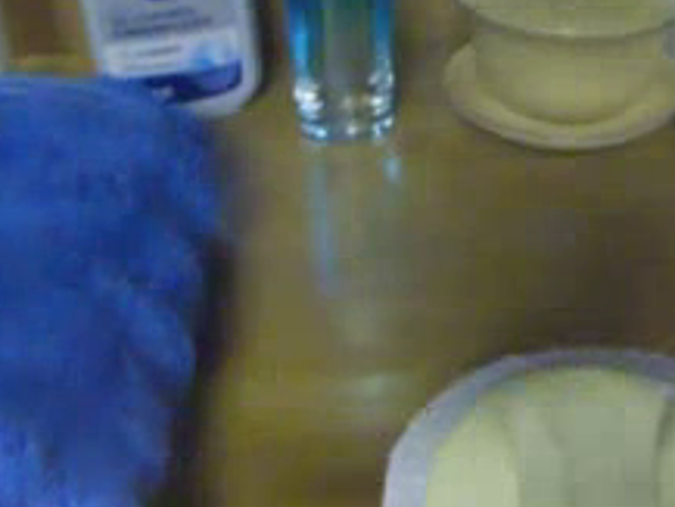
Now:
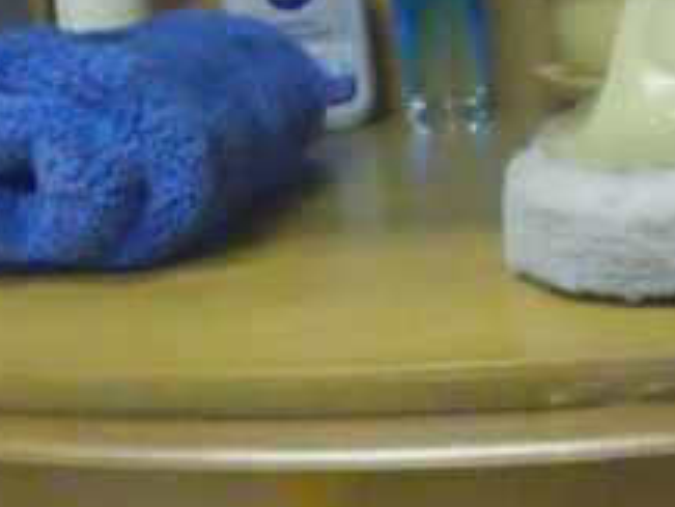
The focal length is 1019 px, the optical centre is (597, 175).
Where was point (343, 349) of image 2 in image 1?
out of view
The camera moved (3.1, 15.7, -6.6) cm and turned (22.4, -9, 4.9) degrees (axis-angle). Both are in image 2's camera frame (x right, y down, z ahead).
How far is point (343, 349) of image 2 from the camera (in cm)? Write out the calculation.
Same point in image 1: out of view, so can't triangulate
Depth: about 16.3 cm
